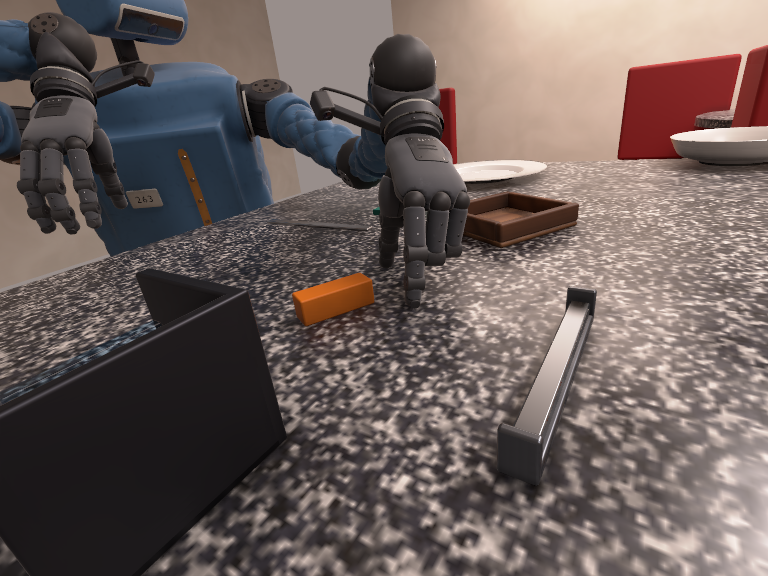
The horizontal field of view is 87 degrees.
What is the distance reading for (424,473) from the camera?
199 mm

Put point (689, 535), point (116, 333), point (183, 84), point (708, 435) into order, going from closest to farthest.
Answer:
point (689, 535), point (708, 435), point (116, 333), point (183, 84)

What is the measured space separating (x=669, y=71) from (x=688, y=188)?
193.1 cm

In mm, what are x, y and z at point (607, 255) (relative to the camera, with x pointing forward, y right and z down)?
(424, 236, -34)

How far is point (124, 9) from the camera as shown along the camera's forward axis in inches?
26.70

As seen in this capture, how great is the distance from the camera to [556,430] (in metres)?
0.210

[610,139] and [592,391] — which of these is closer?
[592,391]

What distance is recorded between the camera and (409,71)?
0.405m

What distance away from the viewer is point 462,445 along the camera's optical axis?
212mm

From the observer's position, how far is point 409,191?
35.0 centimetres

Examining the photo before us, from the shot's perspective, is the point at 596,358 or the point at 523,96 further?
the point at 523,96

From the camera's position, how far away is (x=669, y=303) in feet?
1.056

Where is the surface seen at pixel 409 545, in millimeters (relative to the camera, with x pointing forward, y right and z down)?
(167, 11, 107)

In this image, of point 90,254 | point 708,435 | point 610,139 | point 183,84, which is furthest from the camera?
point 90,254

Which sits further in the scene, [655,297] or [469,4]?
[469,4]

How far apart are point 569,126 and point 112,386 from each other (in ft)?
12.542

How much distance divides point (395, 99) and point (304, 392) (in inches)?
11.82

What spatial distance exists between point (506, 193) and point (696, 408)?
0.441m

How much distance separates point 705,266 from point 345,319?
0.339 metres

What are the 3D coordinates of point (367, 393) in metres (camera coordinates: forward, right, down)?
(0.259, -0.011, 0.068)

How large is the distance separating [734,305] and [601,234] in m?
0.192

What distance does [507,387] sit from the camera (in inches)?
9.86

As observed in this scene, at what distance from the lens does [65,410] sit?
0.135 metres
